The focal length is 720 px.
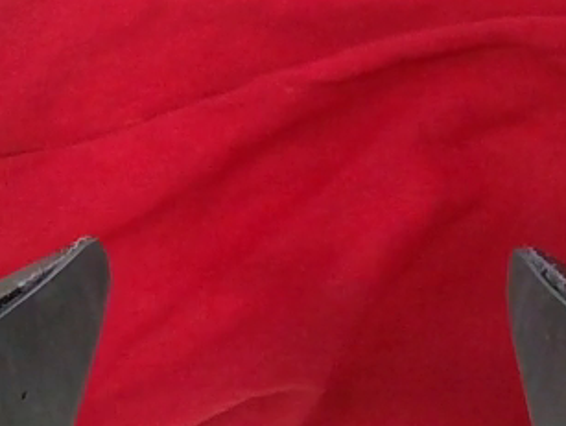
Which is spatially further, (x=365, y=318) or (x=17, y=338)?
(x=365, y=318)

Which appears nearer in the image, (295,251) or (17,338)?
(17,338)

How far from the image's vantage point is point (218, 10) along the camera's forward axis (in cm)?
26.2

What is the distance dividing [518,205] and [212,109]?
11.1 centimetres

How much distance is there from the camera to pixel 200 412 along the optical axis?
0.784ft

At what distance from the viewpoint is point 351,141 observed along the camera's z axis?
0.250 m

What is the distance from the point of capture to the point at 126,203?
265 mm

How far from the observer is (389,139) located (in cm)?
24.9

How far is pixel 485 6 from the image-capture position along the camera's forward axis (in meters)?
0.245

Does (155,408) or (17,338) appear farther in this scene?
(155,408)

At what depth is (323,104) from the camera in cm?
24.9

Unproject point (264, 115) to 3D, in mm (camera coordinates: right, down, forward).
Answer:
(-6, -34, 251)

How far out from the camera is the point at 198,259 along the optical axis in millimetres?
259

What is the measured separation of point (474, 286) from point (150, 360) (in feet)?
0.381

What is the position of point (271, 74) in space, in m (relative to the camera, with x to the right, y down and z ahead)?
(-0.004, -0.048, 0.251)

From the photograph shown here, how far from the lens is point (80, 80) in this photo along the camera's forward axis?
268 mm

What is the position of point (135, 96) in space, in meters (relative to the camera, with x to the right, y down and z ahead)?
(-0.053, -0.042, 0.265)

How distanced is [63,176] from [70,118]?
2.1cm

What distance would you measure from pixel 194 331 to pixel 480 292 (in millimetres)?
99

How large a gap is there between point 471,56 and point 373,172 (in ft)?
0.172

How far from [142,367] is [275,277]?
57mm
